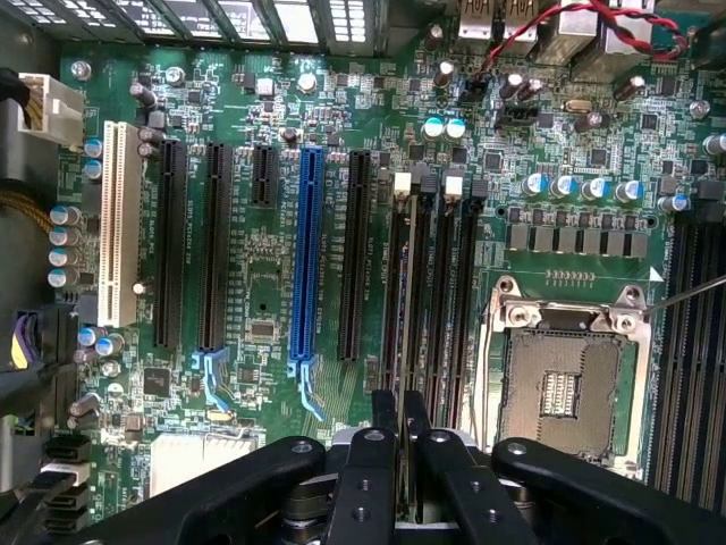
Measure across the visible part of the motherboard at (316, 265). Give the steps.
Actual size ≈ 27.2 cm
Endpoints: (53, 283), (671, 242)
Size in pixels = √((671 − 53)² + (283 − 242)²) = 619 px
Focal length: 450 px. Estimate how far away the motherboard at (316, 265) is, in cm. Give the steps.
Depth = focal length × actual size ÷ size in pixels = 450 × 27.2 ÷ 619 = 19.8 cm
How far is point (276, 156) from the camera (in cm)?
19.2
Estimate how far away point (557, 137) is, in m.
0.19
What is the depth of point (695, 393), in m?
0.20
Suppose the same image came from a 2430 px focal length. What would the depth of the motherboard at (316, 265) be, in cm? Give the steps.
Depth = focal length × actual size ÷ size in pixels = 2430 × 27.2 ÷ 619 = 106.8 cm
